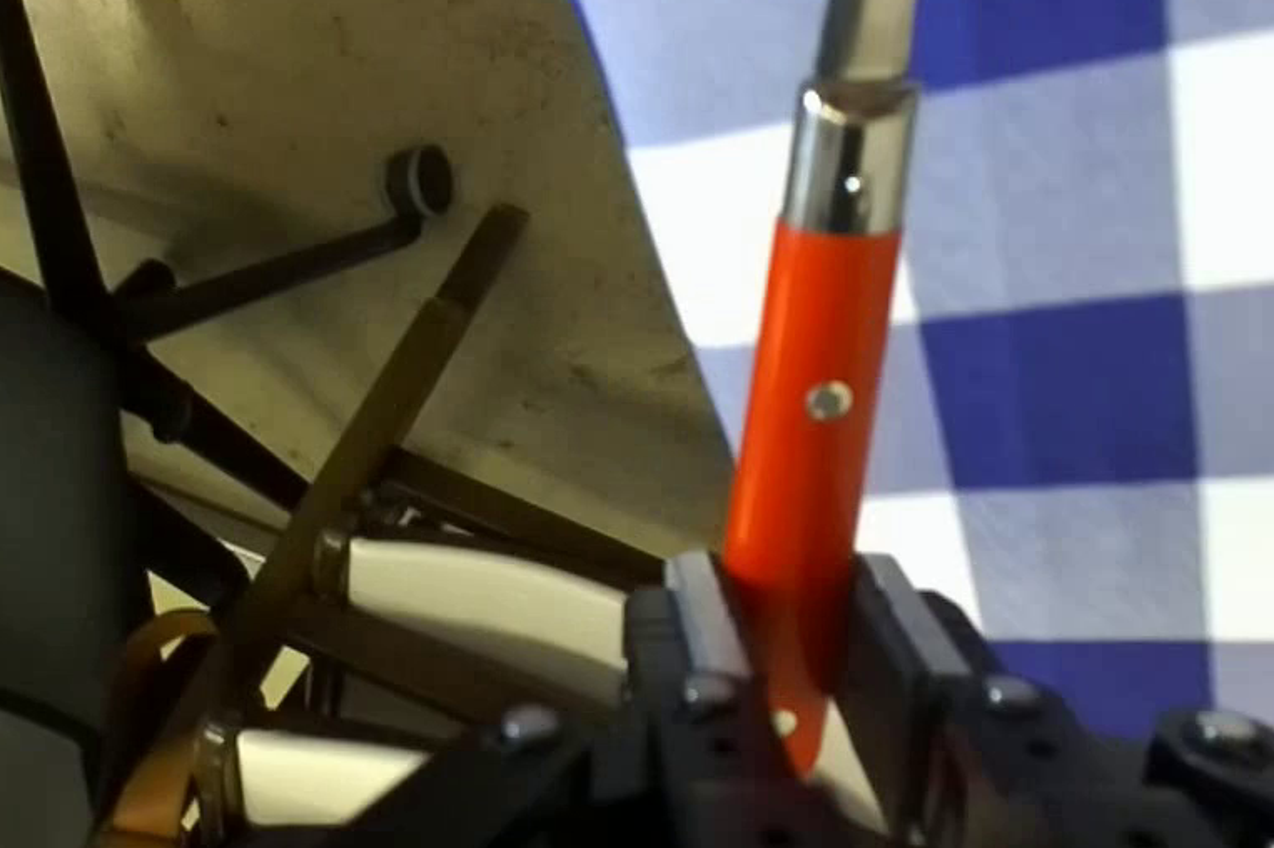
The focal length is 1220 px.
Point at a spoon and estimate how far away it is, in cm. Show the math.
Pixel: (834, 299)
Endpoints: (760, 320), (886, 339)
Span in the image = sqrt((886 - 760)^2 + (339 - 320)^2) = 127 px
True span: about 1.5 cm
Distance = focal length * true span / span in the image = 1220 * 1.5 / 127 = 14.4 cm
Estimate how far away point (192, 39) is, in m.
1.215
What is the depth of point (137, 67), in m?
1.261
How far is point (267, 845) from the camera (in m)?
0.745
